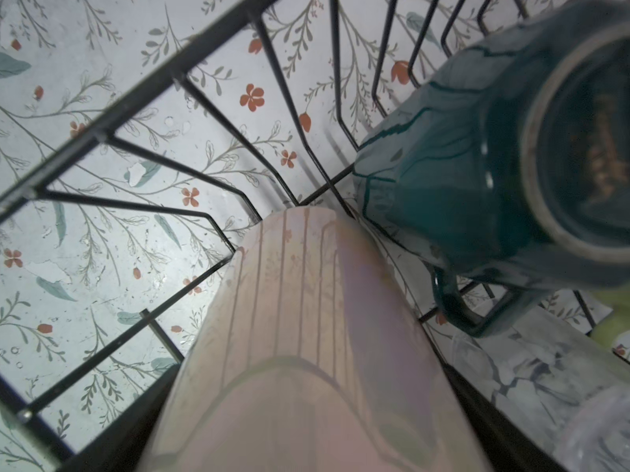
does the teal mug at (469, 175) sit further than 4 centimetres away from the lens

Yes.

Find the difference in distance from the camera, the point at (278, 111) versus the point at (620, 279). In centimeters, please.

12.4 centimetres.

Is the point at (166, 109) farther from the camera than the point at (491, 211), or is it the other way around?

The point at (166, 109).

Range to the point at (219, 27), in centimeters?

7.2 centimetres.

